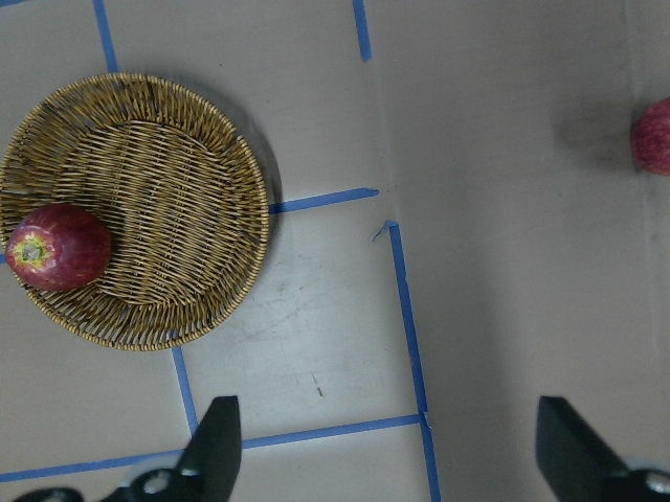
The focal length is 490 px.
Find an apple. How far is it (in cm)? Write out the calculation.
Position in the image: (59, 250)
Opposite edges: (26, 283), (93, 215)
Span in the image = sqrt((93 - 26)**2 + (283 - 215)**2) = 95 px
Physical span ~ 7.7 cm
Depth = focal length * physical span / span in the image = 490 * 7.7 / 95 = 39.7 cm
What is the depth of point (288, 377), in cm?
49.7
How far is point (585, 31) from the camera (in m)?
0.437
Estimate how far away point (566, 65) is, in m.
0.442
